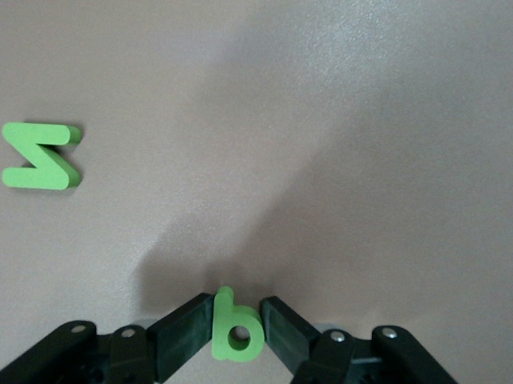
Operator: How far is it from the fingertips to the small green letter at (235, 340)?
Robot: ~0.7 in
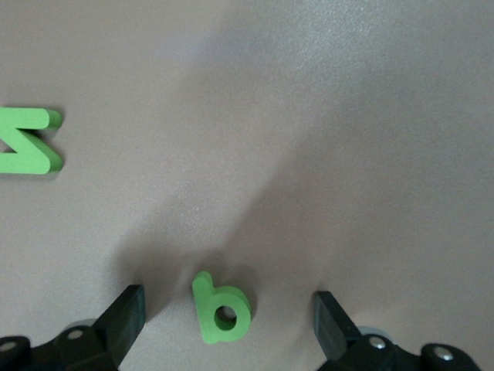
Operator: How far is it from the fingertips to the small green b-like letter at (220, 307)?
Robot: ~0.8 in
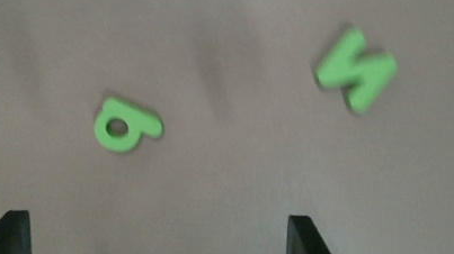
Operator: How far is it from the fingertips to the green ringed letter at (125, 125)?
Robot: ~3.0 in
